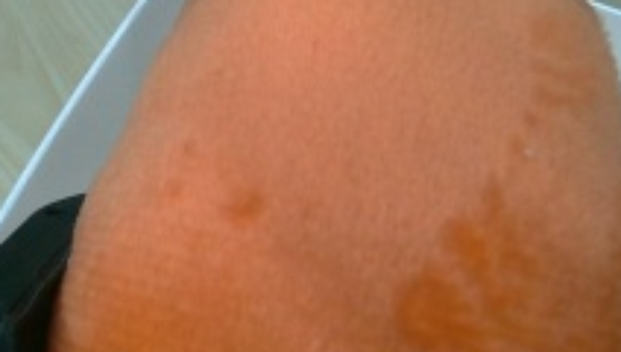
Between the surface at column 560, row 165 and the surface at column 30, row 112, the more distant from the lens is the surface at column 30, row 112.
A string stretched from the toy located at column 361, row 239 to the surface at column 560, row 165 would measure 2.1 cm.
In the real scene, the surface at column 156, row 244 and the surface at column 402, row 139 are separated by 2.6 cm, point to point.
